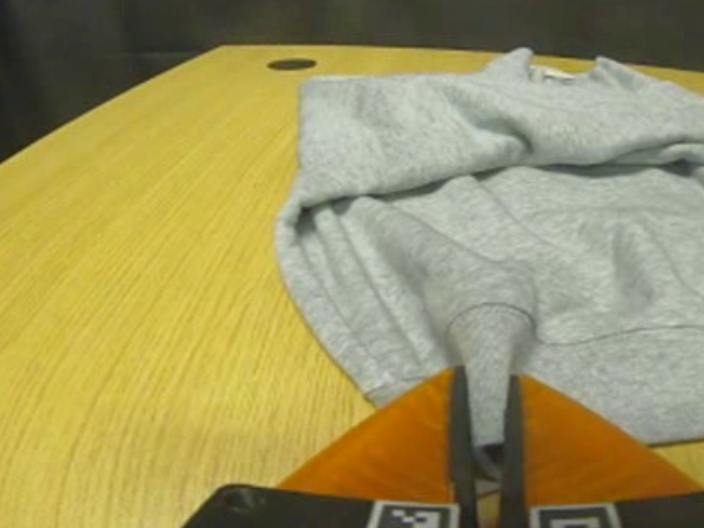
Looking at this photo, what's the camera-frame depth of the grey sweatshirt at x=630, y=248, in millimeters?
approx. 205 mm

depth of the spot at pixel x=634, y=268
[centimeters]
approx. 19.4 cm

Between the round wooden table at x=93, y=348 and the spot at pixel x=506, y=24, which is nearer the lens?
the round wooden table at x=93, y=348

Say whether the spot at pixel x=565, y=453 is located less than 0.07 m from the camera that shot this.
nope

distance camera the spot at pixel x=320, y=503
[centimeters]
approx. 8.4 cm

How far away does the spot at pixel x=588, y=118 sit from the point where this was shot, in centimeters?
approx. 29.7 cm

